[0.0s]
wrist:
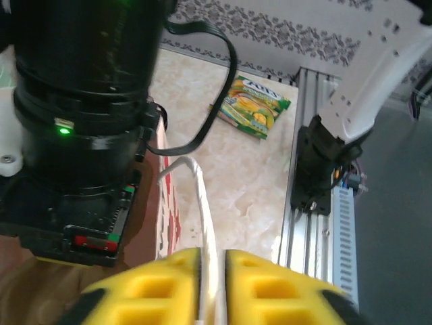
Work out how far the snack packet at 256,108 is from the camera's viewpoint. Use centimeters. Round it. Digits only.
55
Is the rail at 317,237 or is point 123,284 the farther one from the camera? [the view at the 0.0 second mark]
rail at 317,237
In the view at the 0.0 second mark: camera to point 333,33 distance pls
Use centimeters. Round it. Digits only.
61
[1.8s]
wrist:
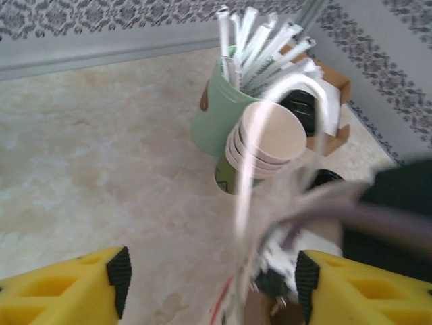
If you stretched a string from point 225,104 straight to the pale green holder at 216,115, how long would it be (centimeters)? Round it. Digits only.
3
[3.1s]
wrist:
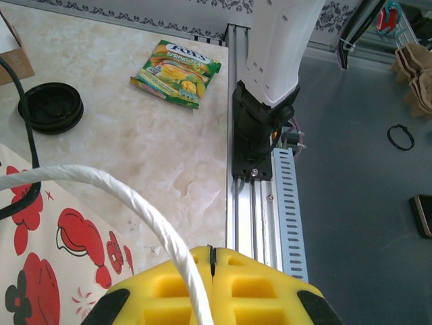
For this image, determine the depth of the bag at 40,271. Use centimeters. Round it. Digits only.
16
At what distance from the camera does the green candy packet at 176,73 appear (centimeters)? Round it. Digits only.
50
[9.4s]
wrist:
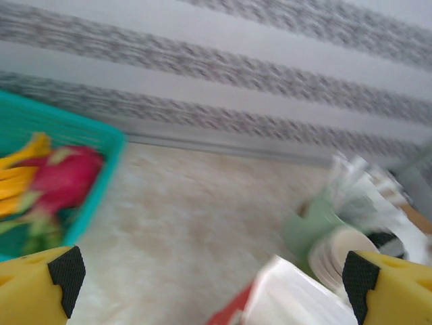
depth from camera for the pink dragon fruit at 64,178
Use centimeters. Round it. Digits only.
41
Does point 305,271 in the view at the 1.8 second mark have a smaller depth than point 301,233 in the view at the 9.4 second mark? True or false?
True
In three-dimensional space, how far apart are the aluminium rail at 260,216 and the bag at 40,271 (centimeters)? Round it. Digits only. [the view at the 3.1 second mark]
33
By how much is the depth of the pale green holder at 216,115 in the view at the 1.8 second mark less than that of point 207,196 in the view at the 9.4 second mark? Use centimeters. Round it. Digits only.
18
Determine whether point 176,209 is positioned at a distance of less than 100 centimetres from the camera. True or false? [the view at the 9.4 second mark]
True
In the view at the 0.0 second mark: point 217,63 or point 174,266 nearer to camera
point 174,266
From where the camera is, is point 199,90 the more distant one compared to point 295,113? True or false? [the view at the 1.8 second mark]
True
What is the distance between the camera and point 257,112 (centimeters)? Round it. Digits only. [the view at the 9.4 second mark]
62
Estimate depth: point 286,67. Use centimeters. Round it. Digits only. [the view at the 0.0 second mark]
71
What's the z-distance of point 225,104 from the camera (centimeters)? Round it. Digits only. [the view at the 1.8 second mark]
37
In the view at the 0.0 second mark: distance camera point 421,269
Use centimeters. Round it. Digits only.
44
